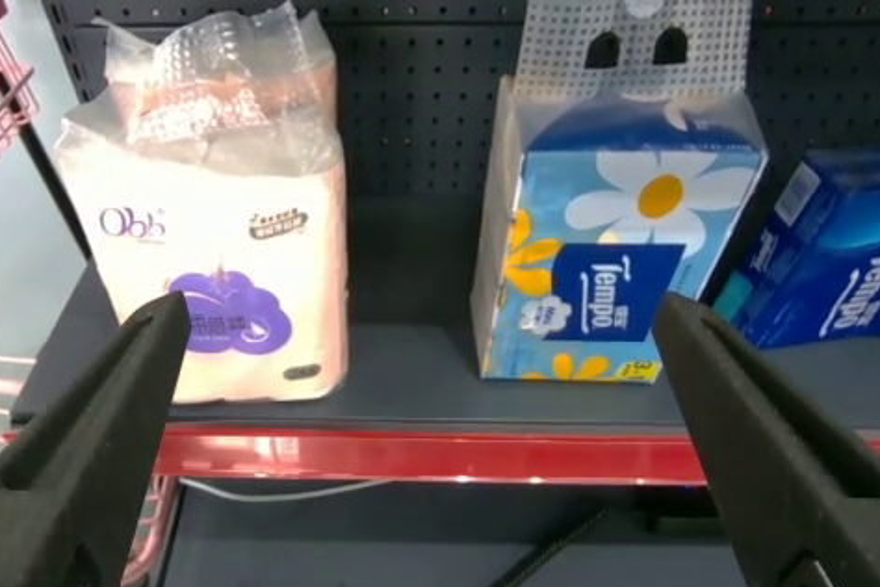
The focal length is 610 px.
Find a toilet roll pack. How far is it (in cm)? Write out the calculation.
Pixel: (201, 158)
Endpoints: (83, 221), (342, 197)
Size in pixels = √((342 - 83)² + (221 - 197)²) = 260 px
Real size ≈ 14.7 cm
Depth = focal length · real size / size in pixels = 610 · 14.7 / 260 = 34.5 cm
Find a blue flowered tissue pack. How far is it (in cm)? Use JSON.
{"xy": [626, 160], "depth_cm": 31.7}
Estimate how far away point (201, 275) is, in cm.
36.1
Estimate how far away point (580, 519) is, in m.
0.781
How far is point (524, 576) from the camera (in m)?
0.735
